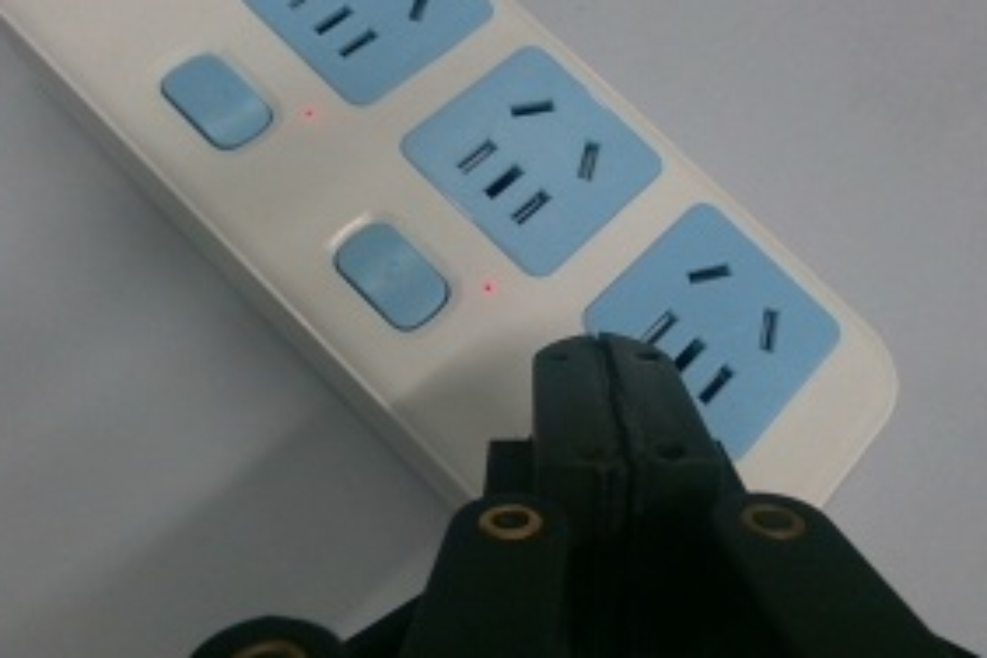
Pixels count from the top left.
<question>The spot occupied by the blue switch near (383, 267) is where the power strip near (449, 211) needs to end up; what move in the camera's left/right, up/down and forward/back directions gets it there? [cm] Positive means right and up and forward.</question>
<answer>(-1.0, -1.0, -0.4)</answer>
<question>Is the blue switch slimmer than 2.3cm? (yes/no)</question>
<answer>Yes</answer>
